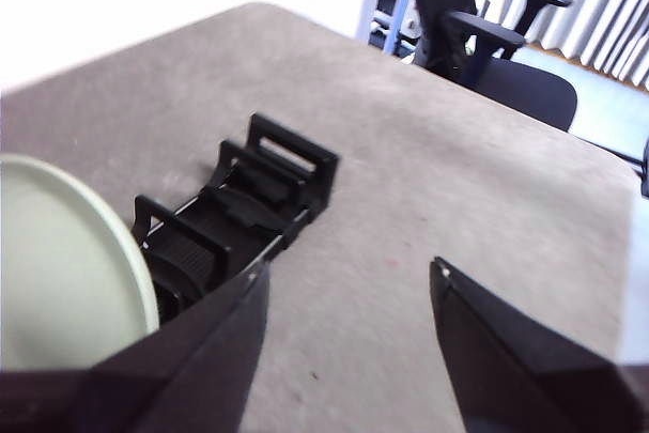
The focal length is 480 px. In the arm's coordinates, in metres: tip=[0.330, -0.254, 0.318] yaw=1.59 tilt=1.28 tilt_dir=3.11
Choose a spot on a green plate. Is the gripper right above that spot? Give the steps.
Green plate: at (64, 262)
Going straight down, the gripper lands: below the image
Error right in the image ≈ -0.160 m
Error up in the image ≈ 0.128 m
Image right, in the arm's axes = (cos(yaw), sin(yaw)) = (cos(1.59), sin(1.59)) = (-0.019, 1.000)
Image up, in the arm's axes = (-sin(yaw), cos(yaw)) = (-1.000, -0.019)
Move = error right * image right + error up * image up = -0.160 * (-0.019, 1.000) + 0.128 * (-1.000, -0.019) = (-0.125, -0.162) m
New position = tip + move = (0.330, -0.254) + (-0.125, -0.162) = (0.205, -0.416) m
Distance to move = sqrt((-0.125)^2 + (-0.162)^2) = 0.205 m
Lined up (within 0.02 m)? 0.205 >= 0.02, so no
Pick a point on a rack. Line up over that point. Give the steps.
Rack: at (241, 210)
Going straight down, the gripper lands: below the image
Error right in the image ≈ -0.075 m
Error up in the image ≈ 0.305 m
Image right, in the arm's axes = (cos(yaw), sin(yaw)) = (cos(1.59), sin(1.59)) = (-0.019, 1.000)
Image up, in the arm's axes = (-sin(yaw), cos(yaw)) = (-1.000, -0.019)
Move = error right * image right + error up * image up = -0.075 * (-0.019, 1.000) + 0.305 * (-1.000, -0.019) = (-0.304, -0.081) m
New position = tip + move = (0.330, -0.254) + (-0.304, -0.081) = (0.026, -0.335) m
Distance to move = sqrt((-0.304)^2 + (-0.081)^2) = 0.315 m
Lined up before moving (within 0.02 m)? 0.315 >= 0.02, so no
